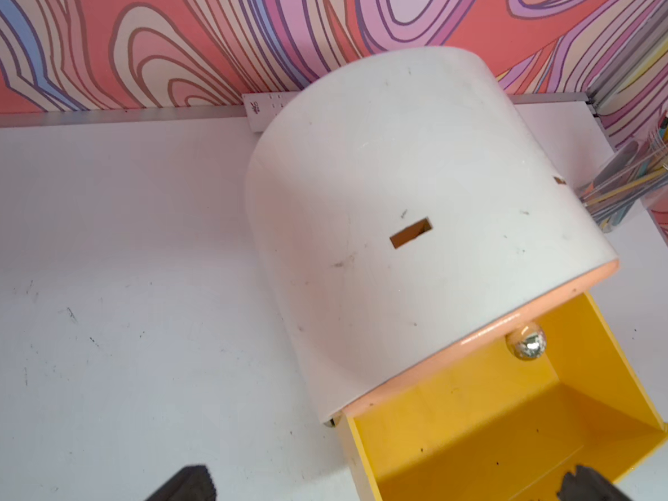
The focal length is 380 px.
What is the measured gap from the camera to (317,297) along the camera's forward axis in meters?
0.218

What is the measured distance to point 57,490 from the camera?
32.5 centimetres

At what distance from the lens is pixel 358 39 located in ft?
1.655

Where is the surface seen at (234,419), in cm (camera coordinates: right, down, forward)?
(-9.0, 14.9, 36.2)

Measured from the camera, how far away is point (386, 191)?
20.2cm

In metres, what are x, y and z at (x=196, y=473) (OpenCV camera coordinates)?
(-0.034, 0.052, 0.097)

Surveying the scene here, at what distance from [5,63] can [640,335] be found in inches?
31.63

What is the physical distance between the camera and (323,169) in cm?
21.8

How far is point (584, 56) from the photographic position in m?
0.626

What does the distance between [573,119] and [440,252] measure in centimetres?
62.4

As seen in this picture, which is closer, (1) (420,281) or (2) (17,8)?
(1) (420,281)

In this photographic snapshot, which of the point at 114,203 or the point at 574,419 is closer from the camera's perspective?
the point at 574,419

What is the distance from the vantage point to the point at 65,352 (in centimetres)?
37.0

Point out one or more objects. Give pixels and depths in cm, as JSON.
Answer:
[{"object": "pencil cup", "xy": [626, 189], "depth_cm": 47.3}]

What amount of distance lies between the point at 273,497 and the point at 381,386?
219mm

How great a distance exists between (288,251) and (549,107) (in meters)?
0.622

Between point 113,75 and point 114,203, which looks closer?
point 114,203

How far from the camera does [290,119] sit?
0.237 m
